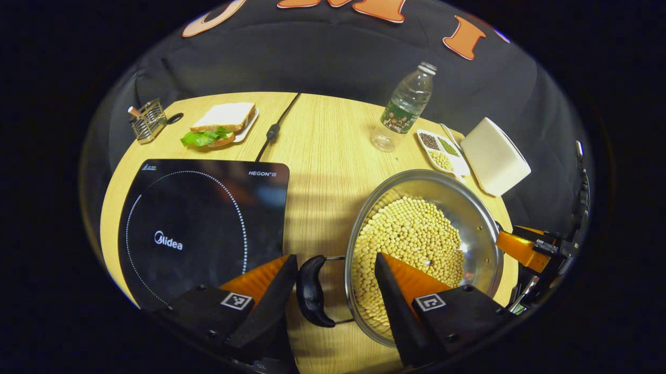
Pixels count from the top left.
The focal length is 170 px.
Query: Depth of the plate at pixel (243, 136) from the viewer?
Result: 26.3cm
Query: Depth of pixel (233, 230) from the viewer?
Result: 13.9cm
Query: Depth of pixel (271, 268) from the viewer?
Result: 11.0cm
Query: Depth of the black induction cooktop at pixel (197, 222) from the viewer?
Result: 13.1cm
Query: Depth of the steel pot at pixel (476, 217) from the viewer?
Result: 20.2cm
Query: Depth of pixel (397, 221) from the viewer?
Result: 21.4cm
